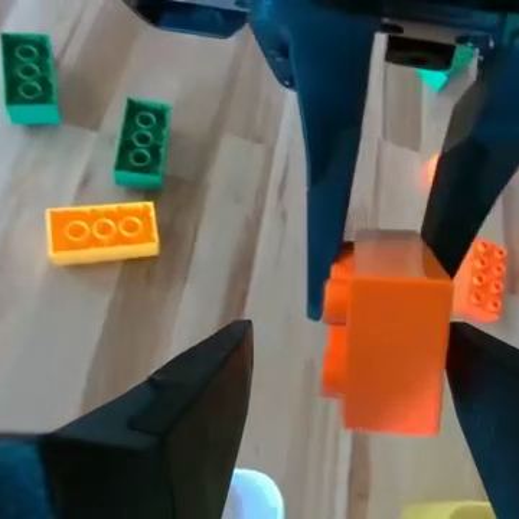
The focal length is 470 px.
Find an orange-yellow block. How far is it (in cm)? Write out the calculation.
Position in the image: (98, 232)
Edge pixels: (100, 204), (104, 262)
Apparent size = √((104 - 100)² + (262 - 204)²) = 58 px
Actual size ≈ 3.8 cm
Distance = focal length · actual size / apparent size = 470 · 3.8 / 58 = 30.8 cm
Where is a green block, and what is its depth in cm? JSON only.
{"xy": [28, 62], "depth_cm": 32.8}
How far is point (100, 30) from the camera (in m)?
0.383
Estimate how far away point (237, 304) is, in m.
0.335
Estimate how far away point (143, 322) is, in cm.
31.2
